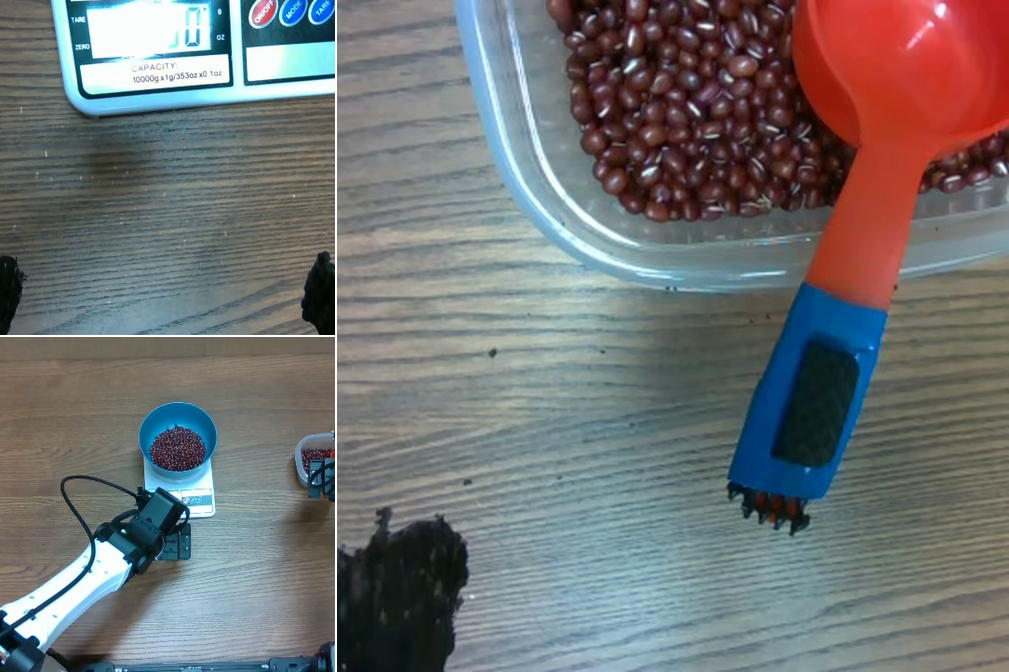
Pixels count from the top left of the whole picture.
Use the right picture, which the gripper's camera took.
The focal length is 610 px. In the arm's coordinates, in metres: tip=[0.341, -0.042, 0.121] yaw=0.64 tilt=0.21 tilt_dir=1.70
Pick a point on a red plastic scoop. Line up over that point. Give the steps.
Red plastic scoop: at (920, 75)
Going straight down, the gripper lands at: (746, 453)
Gap right in the picture ≈ 0.042 m
Gap up in the picture ≈ 0.082 m
Picture right, in the arm's axes = (cos(yaw), sin(yaw)) = (cos(0.64), sin(0.64)) = (0.802, 0.597)
Picture up, in the arm's axes = (-sin(yaw), cos(yaw)) = (-0.597, 0.802)
Move = gap right × picture right + gap up × picture up = 0.042 × (0.802, 0.597) + 0.082 × (-0.597, 0.802) = (-0.015, 0.091) m
New position = tip + move = (0.341, -0.042) + (-0.015, 0.091) = (0.326, 0.049) m
Distance to move = √((-0.015)² + 0.091²) = 0.092 m
Already lined up (within 0.02 m)? 0.092 ≥ 0.02, so no
